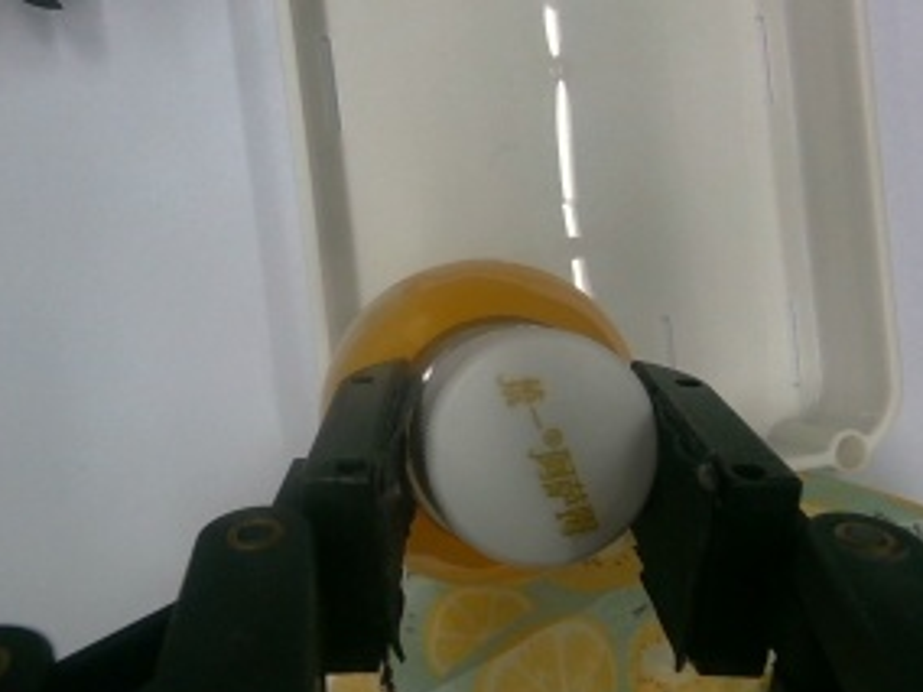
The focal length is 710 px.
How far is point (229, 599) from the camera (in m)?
0.062
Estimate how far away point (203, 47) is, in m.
0.249
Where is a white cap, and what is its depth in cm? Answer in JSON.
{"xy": [531, 430], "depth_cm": 9.0}
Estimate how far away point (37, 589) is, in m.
0.247
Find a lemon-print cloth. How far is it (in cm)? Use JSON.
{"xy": [541, 687], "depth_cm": 18.8}
